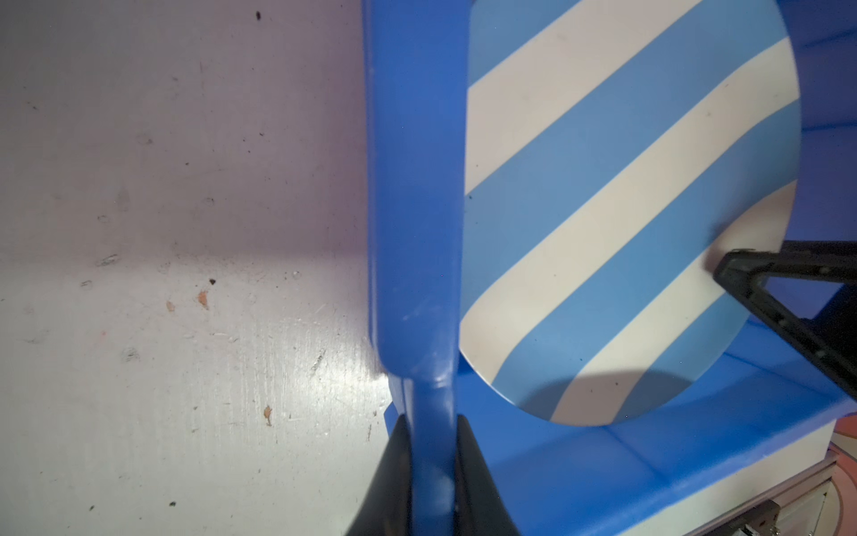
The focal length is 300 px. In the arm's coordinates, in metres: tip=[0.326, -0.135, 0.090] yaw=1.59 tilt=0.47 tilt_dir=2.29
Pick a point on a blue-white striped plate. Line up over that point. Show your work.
Blue-white striped plate: at (626, 185)
Spot straight below the gripper: (428, 437)
Offset right in the picture ≈ 0.103 m
Offset up in the picture ≈ 0.075 m
Picture right, in the arm's axes = (cos(yaw), sin(yaw)) = (cos(1.59), sin(1.59)) = (-0.019, 1.000)
Picture up, in the arm's axes = (-sin(yaw), cos(yaw)) = (-1.000, -0.019)
Move = offset right · picture right + offset up · picture up = 0.103 · (-0.019, 1.000) + 0.075 · (-1.000, -0.019) = (-0.077, 0.102) m
New position = tip + move = (0.326, -0.135) + (-0.077, 0.102) = (0.249, -0.033) m
Distance to move = √((-0.077)² + 0.102²) = 0.128 m
Lined up before moving (within 0.02 m)? 0.128 ≥ 0.02, so no
